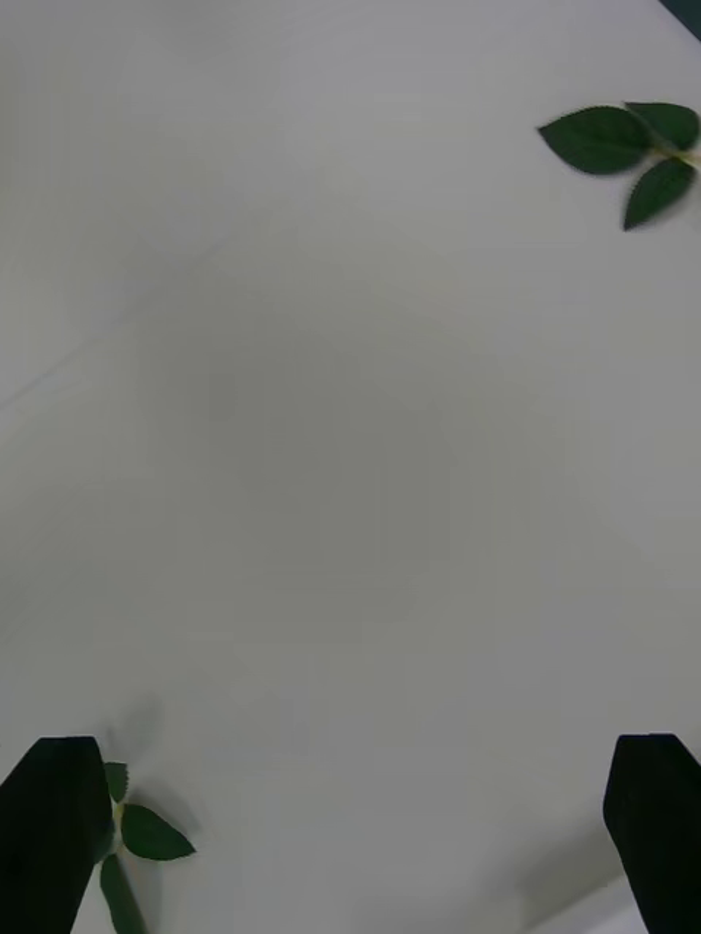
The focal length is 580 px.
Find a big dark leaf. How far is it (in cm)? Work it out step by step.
Pixel: (595, 140)
Edge pixels: (586, 108), (607, 172)
Apparent size = √((607 − 586)² + (172 − 108)²) = 67 px
Actual size ≈ 4.9 cm
Distance from the camera = focal length × actual size / apparent size = 580 × 4.9 / 67 = 42.4 cm
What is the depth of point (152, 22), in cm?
49.1
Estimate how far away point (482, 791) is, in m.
0.364
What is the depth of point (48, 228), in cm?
48.1
